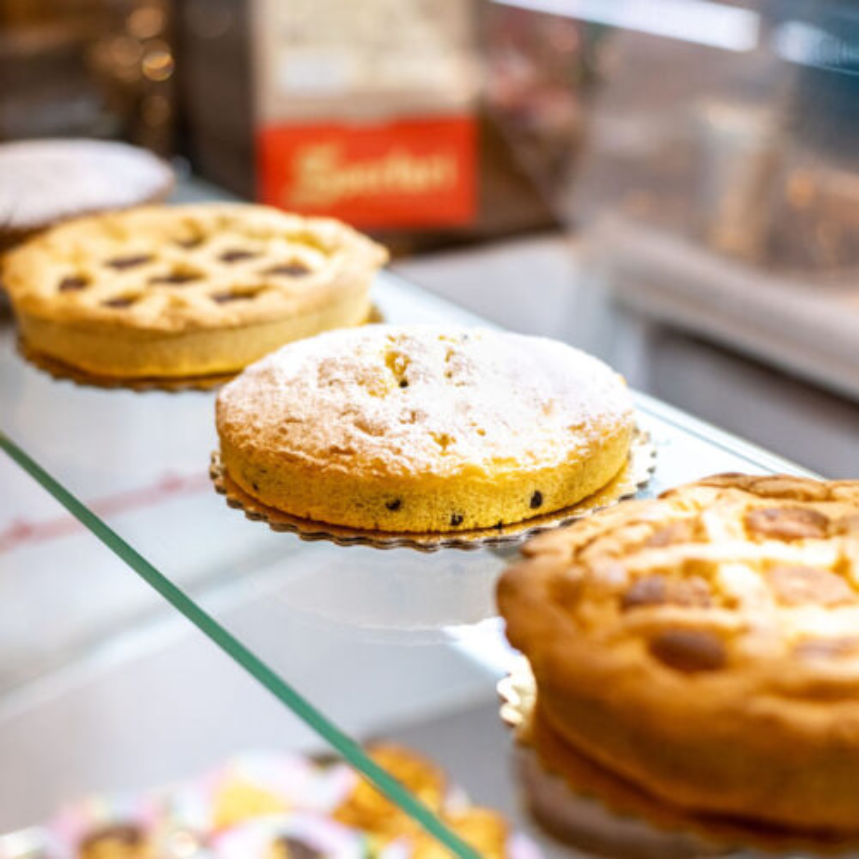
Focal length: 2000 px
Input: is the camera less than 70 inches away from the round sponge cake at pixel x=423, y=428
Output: yes
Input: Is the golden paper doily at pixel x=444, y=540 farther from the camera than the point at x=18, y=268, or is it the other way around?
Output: point at x=18, y=268
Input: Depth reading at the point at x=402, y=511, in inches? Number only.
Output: 38.5
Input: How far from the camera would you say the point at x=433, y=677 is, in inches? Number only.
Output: 35.5
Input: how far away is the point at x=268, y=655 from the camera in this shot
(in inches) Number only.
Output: 35.3
